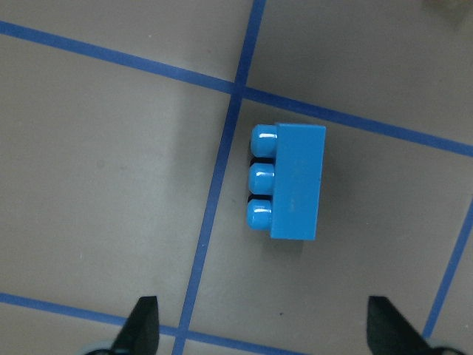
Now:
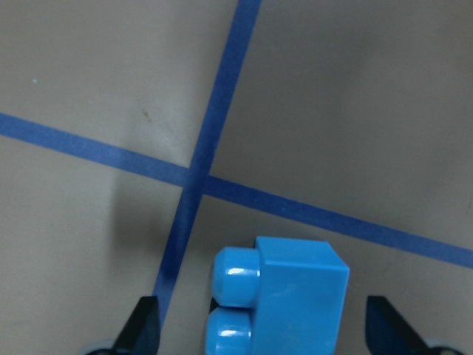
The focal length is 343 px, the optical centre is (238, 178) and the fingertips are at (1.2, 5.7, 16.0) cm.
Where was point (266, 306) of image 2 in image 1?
[281, 152]
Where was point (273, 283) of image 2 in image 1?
[284, 138]
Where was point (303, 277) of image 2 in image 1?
[300, 134]
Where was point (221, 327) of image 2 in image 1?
[257, 170]
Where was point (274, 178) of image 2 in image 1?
[283, 87]
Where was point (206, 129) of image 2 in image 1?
[243, 58]
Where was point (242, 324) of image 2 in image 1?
[269, 168]
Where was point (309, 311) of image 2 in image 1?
[304, 154]
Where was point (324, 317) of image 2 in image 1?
[313, 157]
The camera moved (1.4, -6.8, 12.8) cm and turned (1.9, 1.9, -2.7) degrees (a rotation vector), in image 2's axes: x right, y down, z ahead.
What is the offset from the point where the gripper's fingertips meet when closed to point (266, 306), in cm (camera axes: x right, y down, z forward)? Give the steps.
Match in image 1: (281, 152)
Lens distortion: small
With the camera's turn undone = (281, 152) rotated by (-1.9, -1.9, 2.7) degrees = (270, 165)
Disparity in y = 165 - 306 = -141 px
Pixels from centre = 165 - 178 = -13 px
Depth = (focal length · move down - pixels from centre · move ahead) / disparity = (343 · (-6.8) - (-13) · 12.8) / (-141) = (-2332.4 - (-166.4)) / (-141) = -2166 / (-141) = 15.4 cm
Right of the camera = (x - centre x) · depth / focal length = (266 - 238) · 15.4 / 343 = 1.3 cm
Down from the camera = (y - centre y) · depth / focal length = (306 - 178) · 15.4 / 343 = 5.7 cm
Offset = (right, down, depth) - fingertips = (1.3, 5.7, 15.4) - (1.2, 5.7, 16.0) = (0.1, 0.0, -0.6) cm
Between the fingers? yes
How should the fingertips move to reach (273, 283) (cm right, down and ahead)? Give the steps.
Match in image 1: (284, 138)
Lens distortion: small
With the camera's turn undone = (284, 138) rotated by (-1.9, -1.9, 2.7) degrees = (274, 152)
Disparity in y = 152 - 283 = -131 px
Pixels from centre = 152 - 178 = -26 px
Depth = (focal length · move down - pixels from centre · move ahead) / disparity = (343 · (-6.8) - (-26) · 12.8) / (-131) = (-2332.4 - (-332.8)) / (-131) = -1999.6 / (-131) = 15.3 cm
Right of the camera = (x - centre x) · depth / focal length = (273 - 238) · 15.3 / 343 = 1.6 cm
Down from the camera = (y - centre y) · depth / focal length = (283 - 178) · 15.3 / 343 = 4.7 cm
Offset = (right, down, depth) - fingertips = (1.6, 4.7, 15.3) - (1.2, 5.7, 16.0) = (0.4, -1.0, -0.7) cm
Between the fingers? maybe
